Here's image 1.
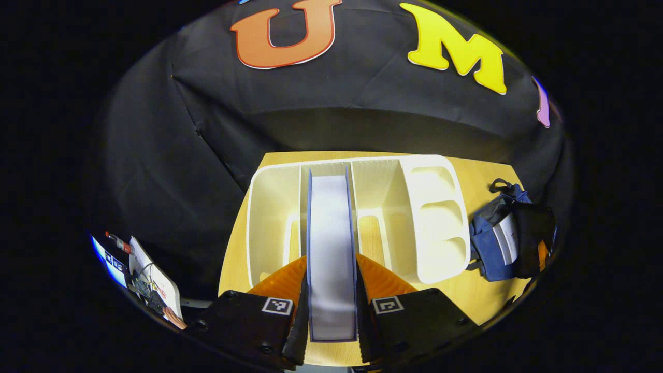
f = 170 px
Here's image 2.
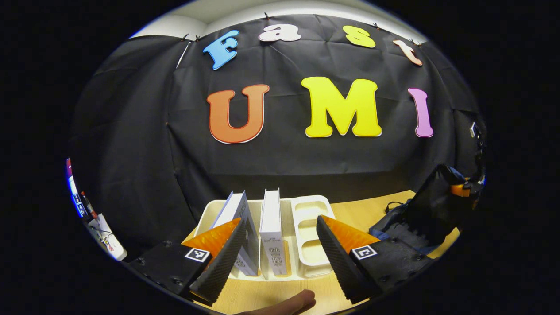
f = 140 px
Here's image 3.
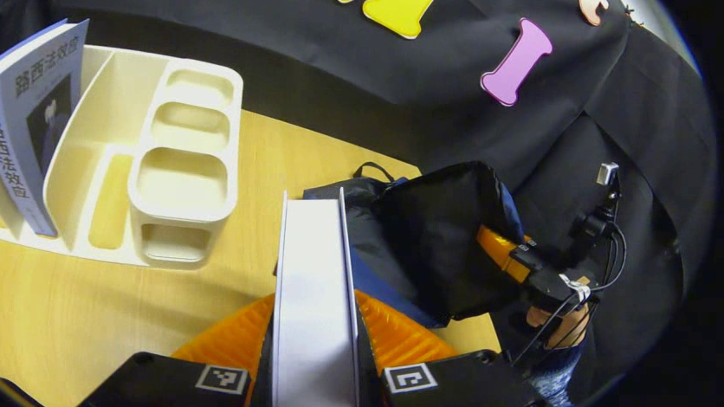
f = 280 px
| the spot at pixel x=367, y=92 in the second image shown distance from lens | 452 millimetres. |
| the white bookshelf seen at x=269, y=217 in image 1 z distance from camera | 286 millimetres. |
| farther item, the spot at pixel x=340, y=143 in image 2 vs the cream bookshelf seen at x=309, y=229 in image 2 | The spot at pixel x=340, y=143 in image 2. |
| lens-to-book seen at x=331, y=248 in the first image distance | 117 millimetres. |
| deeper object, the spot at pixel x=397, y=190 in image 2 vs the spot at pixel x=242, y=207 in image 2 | The spot at pixel x=397, y=190 in image 2. |
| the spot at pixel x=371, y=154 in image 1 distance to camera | 508 millimetres. |
